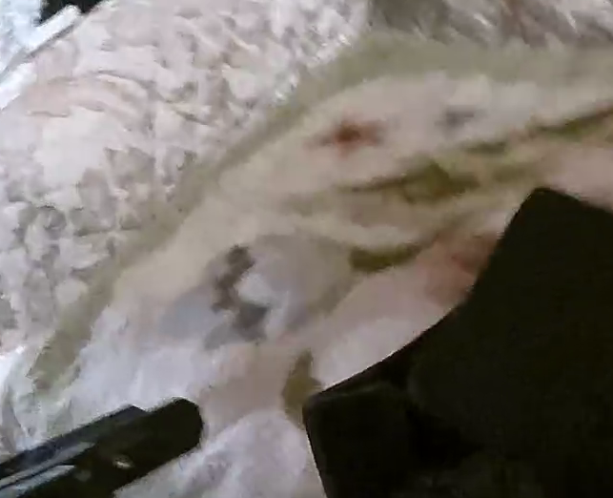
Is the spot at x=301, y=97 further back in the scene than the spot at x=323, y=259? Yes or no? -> Yes.
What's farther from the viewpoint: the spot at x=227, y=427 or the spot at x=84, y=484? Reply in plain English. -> I think the spot at x=227, y=427.
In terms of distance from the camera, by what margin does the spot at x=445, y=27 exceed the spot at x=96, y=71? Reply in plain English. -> Approximately 95 millimetres.
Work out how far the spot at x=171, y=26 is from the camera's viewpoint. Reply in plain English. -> Estimated at 468 millimetres.
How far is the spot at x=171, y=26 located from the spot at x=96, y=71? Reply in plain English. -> 74 millimetres or so.
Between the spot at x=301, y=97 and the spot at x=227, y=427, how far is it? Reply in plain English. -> They're about 325 millimetres apart.
